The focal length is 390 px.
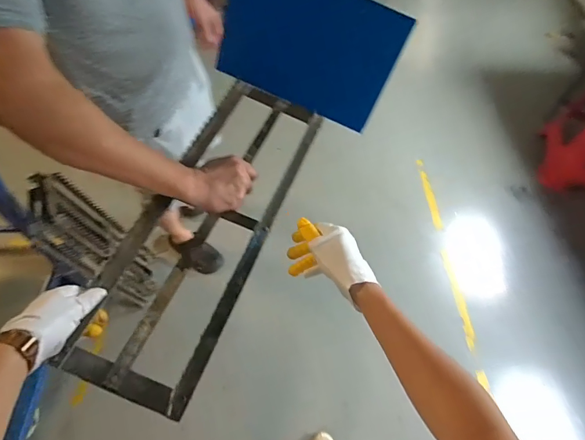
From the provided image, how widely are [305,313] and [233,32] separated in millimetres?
1120

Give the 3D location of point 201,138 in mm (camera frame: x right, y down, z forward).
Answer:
(-154, -138, 660)

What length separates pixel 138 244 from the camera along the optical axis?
1.880 feet

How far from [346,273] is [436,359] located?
0.14 m

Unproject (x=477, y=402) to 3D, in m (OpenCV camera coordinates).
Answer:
(0.182, 0.179, 0.382)

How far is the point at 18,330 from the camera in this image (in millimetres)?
387

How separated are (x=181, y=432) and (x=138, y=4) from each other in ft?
4.01

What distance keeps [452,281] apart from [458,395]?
137.2 centimetres

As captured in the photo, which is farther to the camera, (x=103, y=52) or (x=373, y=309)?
(x=103, y=52)

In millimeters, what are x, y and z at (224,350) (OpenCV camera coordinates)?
(-244, 466, 1392)

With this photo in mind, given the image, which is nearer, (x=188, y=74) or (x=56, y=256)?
(x=188, y=74)

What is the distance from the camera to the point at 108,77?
772mm

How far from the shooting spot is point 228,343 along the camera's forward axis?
1409mm

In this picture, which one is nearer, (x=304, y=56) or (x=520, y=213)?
(x=304, y=56)

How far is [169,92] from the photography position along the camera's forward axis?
89.9 centimetres

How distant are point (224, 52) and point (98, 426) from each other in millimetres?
1219

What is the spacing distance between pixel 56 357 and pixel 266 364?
3.533 ft

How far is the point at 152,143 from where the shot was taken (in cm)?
94.3

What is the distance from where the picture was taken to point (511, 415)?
1.55 m

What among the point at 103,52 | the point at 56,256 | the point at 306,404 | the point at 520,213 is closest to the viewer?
the point at 103,52

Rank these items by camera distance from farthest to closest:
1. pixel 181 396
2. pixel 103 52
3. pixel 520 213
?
pixel 520 213 > pixel 103 52 > pixel 181 396

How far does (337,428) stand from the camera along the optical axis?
141.5cm

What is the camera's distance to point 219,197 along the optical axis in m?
0.58
